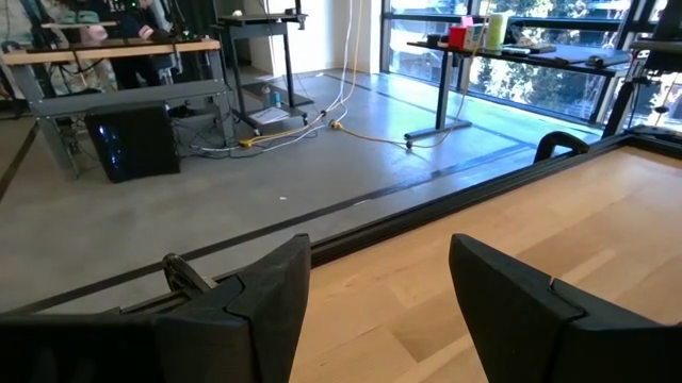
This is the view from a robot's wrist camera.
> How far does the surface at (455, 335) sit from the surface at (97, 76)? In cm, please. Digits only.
284.8
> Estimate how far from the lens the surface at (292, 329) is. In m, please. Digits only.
0.086
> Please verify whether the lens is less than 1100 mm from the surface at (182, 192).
nope
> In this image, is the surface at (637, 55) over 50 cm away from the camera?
yep
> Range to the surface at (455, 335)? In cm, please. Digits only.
31.1
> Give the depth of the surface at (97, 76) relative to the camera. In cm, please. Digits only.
232.4
